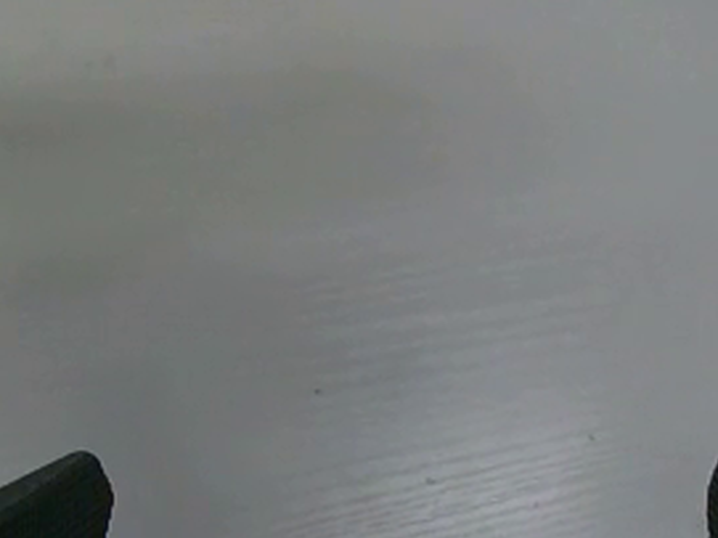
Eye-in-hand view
Q1. Quick check: how far is the point at (96, 335) from the point at (335, 486)? I need it in inches. Number only.
A1. 3

Q2. depth of the point at (650, 324)
I need it in inches. Number only.
A2. 12

Q3. How far is the point at (99, 141) located from the point at (197, 170)? I need it in inches. Number only.
A3. 1

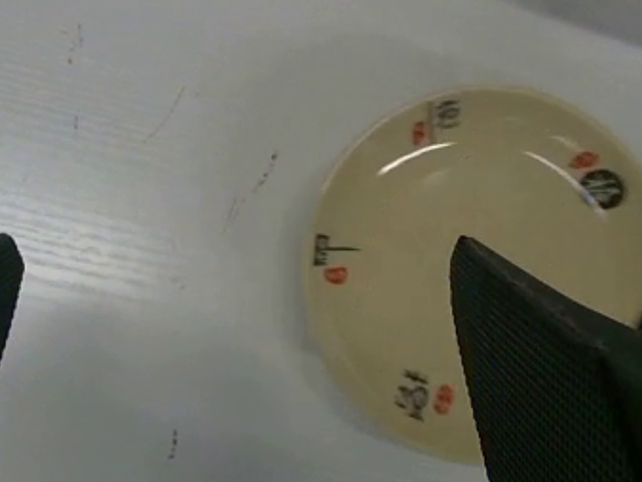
Q4. Quick check: how far is the point at (377, 4) from the point at (320, 388)? I need it in inches. Number only.
A4. 8

Q5. depth of the point at (84, 338)
I need it in inches. Number only.
A5. 13

Q6. How far is the point at (603, 82) located from the point at (71, 92)? I need it in inches. Number only.
A6. 11

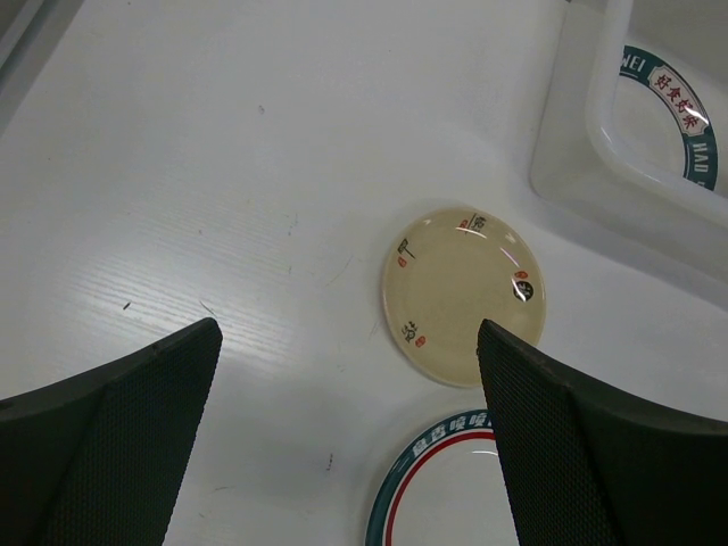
Q7. Quick check: how far is the point at (100, 297) from the point at (330, 461)? I need it in inches. Number only.
A7. 8

Q8. depth of the point at (456, 504)
I need it in inches. Number only.
A8. 14

Q9. How far is the point at (435, 160) located from the point at (456, 504)? I need it in inches. Number only.
A9. 11

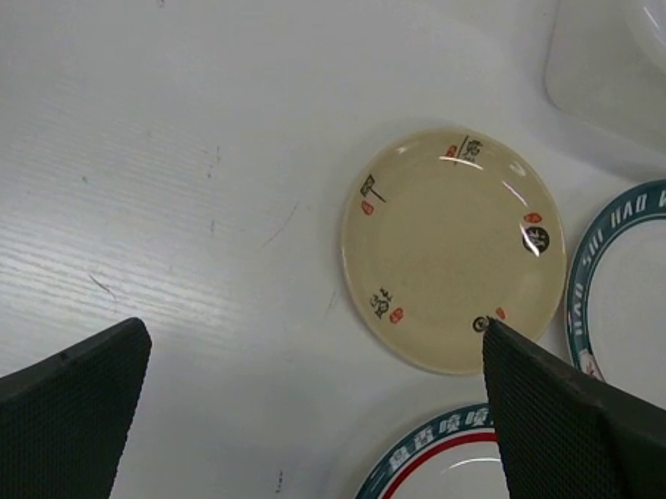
Q10. Quick check: how far is the point at (95, 324) from the point at (482, 281)? I need it in inches. Number only.
A10. 9

Q11. depth of the point at (555, 214)
I need it in inches. Number only.
A11. 15

Q12. How far is the point at (65, 9) located from the point at (555, 214)? I need it in inches. Number only.
A12. 13

